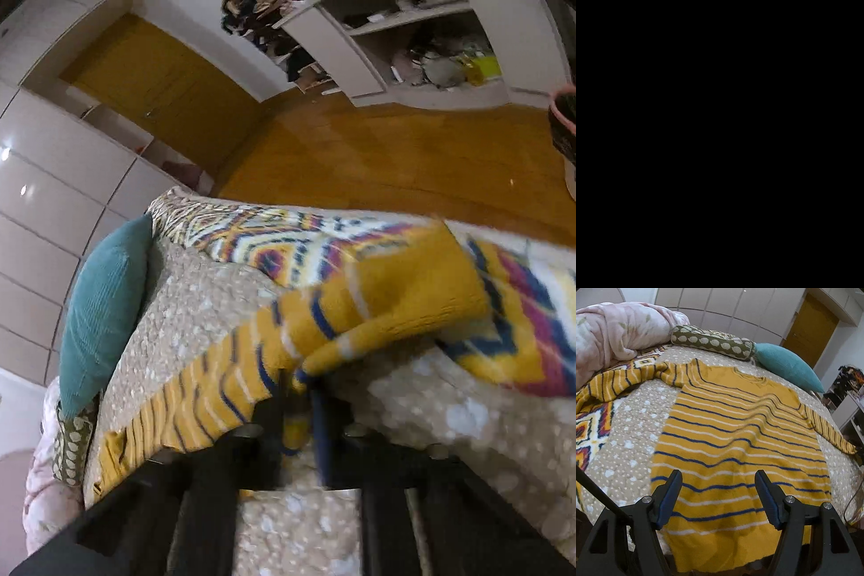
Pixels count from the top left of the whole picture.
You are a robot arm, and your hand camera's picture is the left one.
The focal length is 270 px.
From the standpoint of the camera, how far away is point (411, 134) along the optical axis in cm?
94.3

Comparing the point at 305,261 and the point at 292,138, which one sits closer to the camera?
the point at 305,261

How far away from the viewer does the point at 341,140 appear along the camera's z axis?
124.8 cm

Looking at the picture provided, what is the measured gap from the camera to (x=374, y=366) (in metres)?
0.128

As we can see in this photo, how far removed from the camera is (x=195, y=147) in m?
2.337

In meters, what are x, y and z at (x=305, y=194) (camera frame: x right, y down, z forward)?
(0.082, -0.448, 1.251)

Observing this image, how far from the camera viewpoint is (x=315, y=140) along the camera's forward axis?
143.0cm

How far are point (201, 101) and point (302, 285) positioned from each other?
2.885m

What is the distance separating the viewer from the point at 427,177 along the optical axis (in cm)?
81.7

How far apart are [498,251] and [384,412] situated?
0.108 meters

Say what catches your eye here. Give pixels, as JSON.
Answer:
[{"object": "patterned blanket", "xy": [565, 323]}]

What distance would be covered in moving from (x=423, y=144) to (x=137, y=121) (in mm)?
2418

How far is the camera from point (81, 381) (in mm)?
403

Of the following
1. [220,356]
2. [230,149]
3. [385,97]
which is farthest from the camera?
[230,149]

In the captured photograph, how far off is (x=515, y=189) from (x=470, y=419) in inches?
33.88

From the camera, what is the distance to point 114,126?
1.794 m

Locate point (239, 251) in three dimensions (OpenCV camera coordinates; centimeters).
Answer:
(-5.3, -4.0, 28.9)

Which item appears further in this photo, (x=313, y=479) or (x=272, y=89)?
(x=272, y=89)
